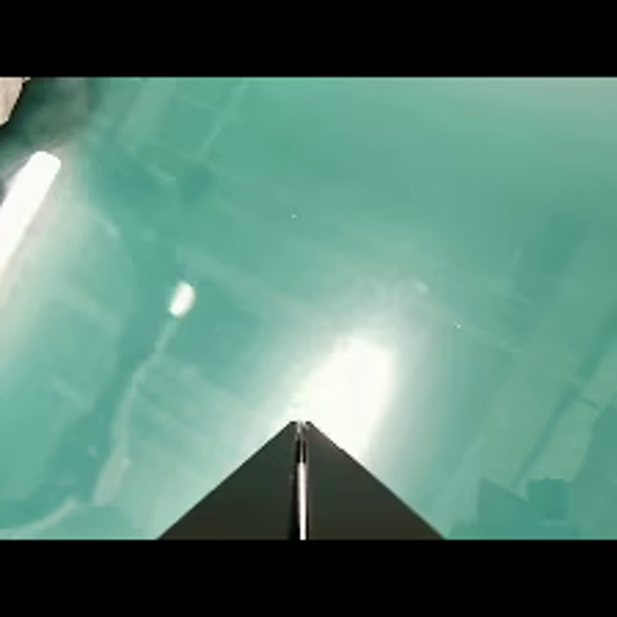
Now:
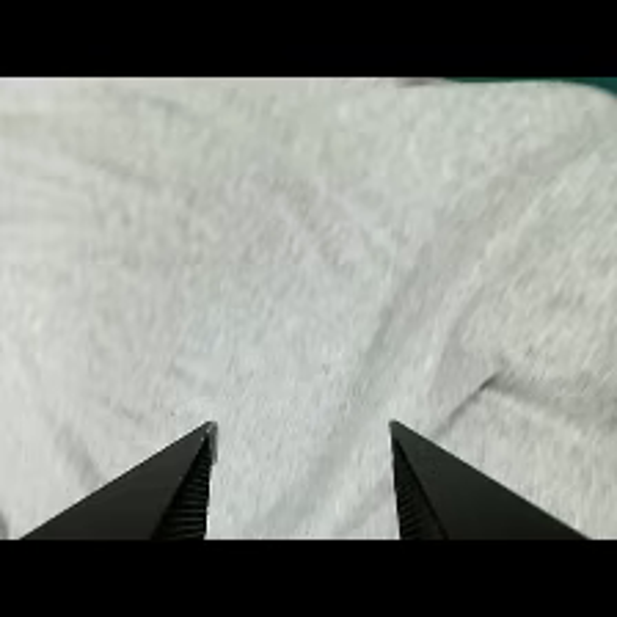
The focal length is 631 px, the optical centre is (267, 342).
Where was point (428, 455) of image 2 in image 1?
on the gripper
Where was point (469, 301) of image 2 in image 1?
out of view
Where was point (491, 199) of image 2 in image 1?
out of view
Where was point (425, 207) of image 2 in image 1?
out of view
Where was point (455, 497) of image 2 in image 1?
on the gripper
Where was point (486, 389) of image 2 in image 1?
out of view
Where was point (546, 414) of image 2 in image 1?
out of view
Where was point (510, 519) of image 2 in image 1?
on the gripper
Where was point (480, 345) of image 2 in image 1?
out of view
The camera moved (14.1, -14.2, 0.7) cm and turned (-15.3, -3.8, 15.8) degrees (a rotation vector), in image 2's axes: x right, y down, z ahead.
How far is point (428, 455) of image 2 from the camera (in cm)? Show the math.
Match in image 1: it moves with the camera, so can't triangulate
Depth by eye ≈ 13.9 cm
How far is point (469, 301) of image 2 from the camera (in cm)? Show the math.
Match in image 1: out of view, so can't triangulate
Depth by eye ≈ 32.6 cm
